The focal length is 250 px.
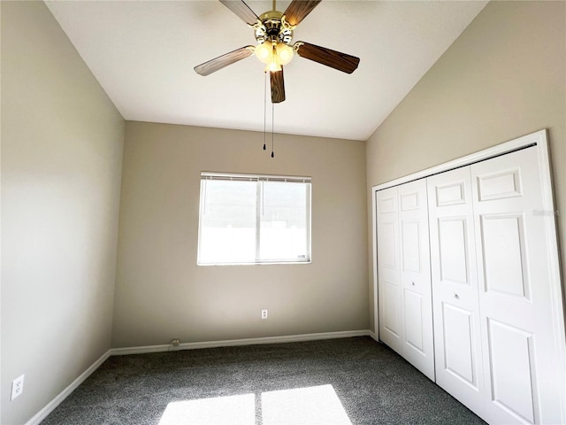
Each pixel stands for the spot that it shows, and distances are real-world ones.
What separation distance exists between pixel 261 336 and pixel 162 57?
305 centimetres

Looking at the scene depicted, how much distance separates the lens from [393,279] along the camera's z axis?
2898mm

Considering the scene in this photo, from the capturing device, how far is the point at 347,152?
136 inches

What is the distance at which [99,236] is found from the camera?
2.48 m

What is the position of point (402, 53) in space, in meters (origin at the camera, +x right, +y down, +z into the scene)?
(1.05, -1.39, 2.20)

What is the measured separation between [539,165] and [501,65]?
78 centimetres

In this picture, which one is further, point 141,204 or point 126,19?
point 141,204

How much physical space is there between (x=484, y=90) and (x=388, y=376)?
8.32 feet

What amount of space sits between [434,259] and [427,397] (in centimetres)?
112

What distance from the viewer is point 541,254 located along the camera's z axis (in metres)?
1.49

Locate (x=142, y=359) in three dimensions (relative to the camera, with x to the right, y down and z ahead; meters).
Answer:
(-1.47, 1.53, 2.63)

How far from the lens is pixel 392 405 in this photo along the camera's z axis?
6.38 ft

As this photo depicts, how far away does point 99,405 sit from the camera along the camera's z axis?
1.94m

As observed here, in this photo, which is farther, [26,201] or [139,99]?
[139,99]

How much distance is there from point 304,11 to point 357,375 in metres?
2.88

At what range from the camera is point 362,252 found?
338cm

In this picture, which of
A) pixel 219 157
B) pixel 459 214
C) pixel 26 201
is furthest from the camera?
pixel 219 157

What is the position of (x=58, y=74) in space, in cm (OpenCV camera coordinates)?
(-164, -100, 184)

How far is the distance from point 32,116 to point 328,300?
3.24 metres

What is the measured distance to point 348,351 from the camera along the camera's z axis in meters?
2.86

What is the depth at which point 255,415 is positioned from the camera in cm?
186

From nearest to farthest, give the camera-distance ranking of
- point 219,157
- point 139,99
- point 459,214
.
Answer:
point 459,214, point 139,99, point 219,157
